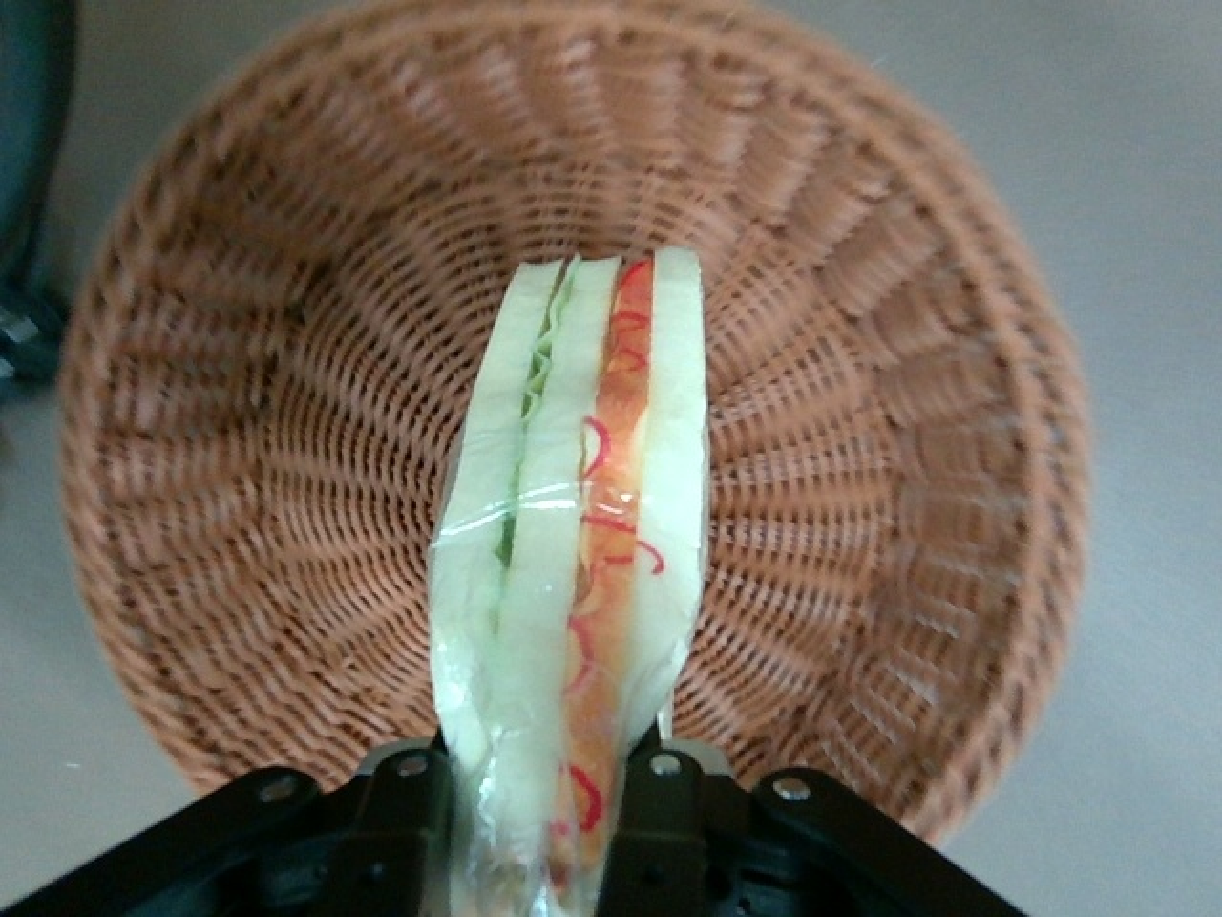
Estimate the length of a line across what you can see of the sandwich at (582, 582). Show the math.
Actual span ≈ 5.0 cm
Opposite edges: (430, 582), (703, 582)
Span in the image = 703 − 430 = 273 px
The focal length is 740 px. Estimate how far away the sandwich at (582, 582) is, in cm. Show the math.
Depth = focal length × actual span ÷ span in the image = 740 × 5.0 ÷ 273 = 13.6 cm
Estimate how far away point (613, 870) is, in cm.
8.7
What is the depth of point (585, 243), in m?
0.231
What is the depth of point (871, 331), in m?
0.218
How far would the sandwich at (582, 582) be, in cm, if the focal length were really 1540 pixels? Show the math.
Depth = focal length × actual span ÷ span in the image = 1540 × 5.0 ÷ 273 = 28.2 cm
